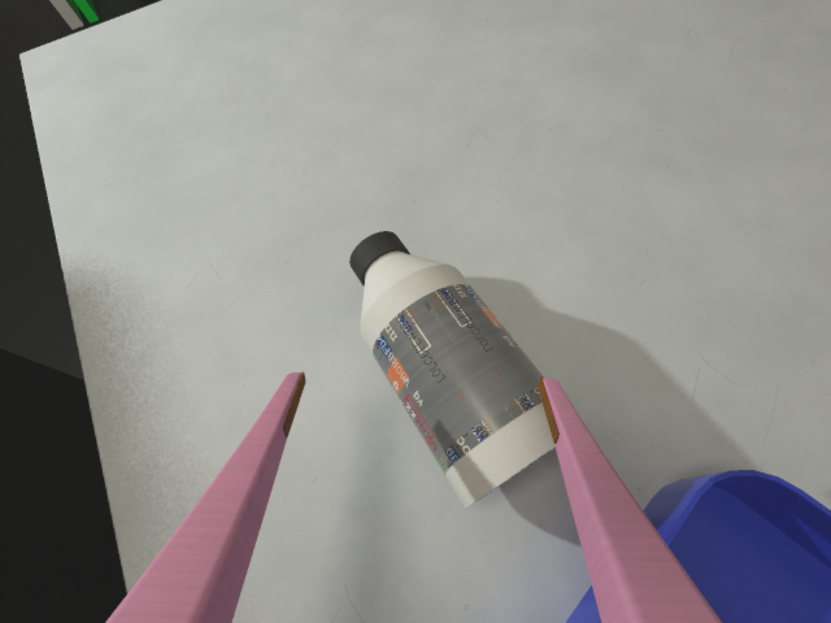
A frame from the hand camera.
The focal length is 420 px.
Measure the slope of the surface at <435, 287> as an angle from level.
16°
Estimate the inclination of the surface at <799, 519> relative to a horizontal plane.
90°
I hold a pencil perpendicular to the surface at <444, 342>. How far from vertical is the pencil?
6°
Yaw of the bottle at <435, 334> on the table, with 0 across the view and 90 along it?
59°
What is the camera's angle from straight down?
27°
